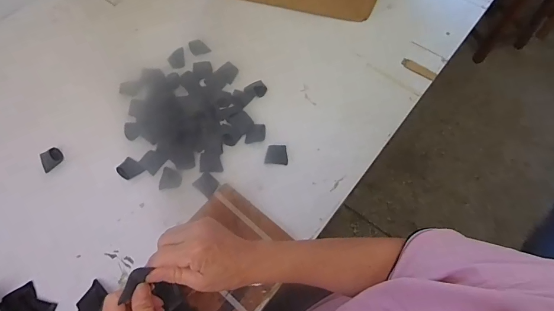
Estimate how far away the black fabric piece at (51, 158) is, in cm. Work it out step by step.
Endpoints: (41, 164), (62, 153)
Real size ≈ 4.5 cm
Size in the image = √((62 − 41)² + (164 − 153)²) = 24 px
Focal length ≈ 340 px
Distance = focal length × real size ÷ size in the image = 340 × 4.5 ÷ 24 = 63.8 cm
